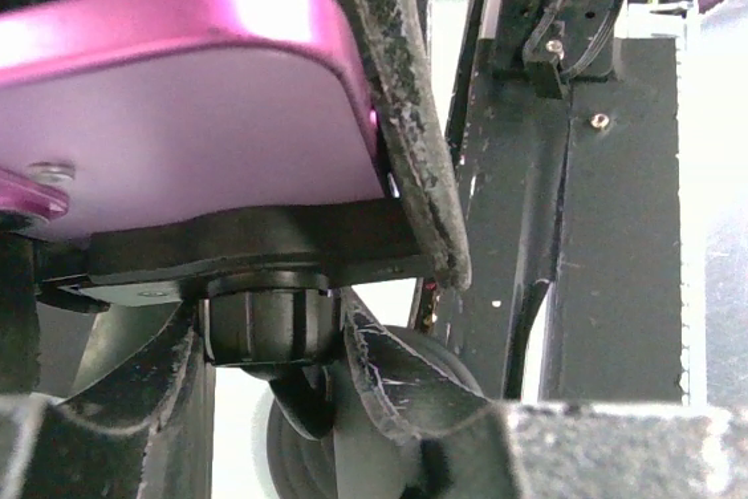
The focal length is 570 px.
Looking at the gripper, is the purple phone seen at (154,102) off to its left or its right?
left
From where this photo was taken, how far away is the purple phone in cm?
6.1 centimetres
